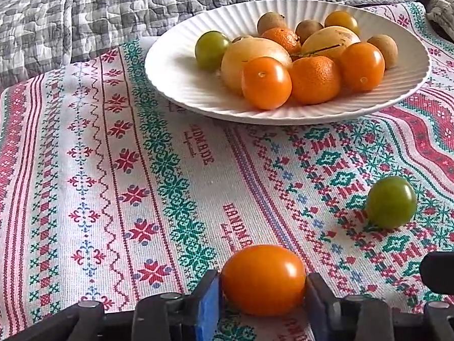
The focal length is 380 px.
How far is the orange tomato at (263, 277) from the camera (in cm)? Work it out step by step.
Physical size ≈ 2.9 cm
Edge pixels: (263, 244), (263, 317)
Size in pixels = 317 − 244 = 73 px
Depth = focal length × physical size / size in pixels = 380 × 2.9 / 73 = 15.1 cm
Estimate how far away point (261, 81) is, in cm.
21.2
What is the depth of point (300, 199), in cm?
20.7
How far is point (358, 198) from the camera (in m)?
0.20
